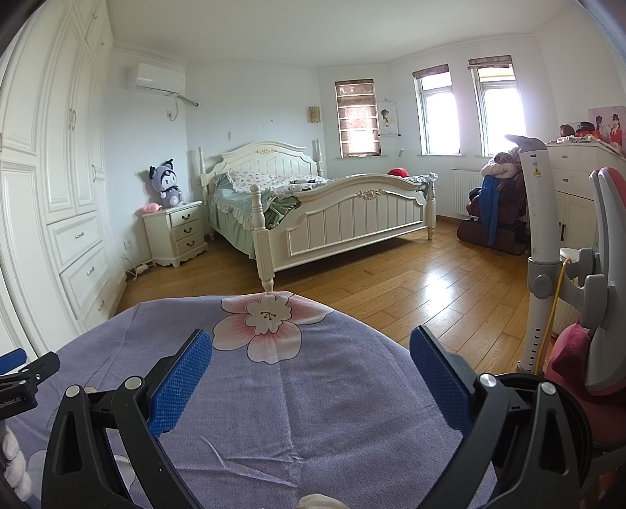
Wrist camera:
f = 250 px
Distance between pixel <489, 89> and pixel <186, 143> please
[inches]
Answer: roughly 159.5 in
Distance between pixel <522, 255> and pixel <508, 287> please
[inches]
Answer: roughly 33.4 in
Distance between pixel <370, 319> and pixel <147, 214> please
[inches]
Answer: roughly 92.8 in
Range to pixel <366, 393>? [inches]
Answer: Looks like 7.6 in.
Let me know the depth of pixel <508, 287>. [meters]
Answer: 1.317 m from the camera.
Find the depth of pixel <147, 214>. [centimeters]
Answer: Looks like 216.2 cm.
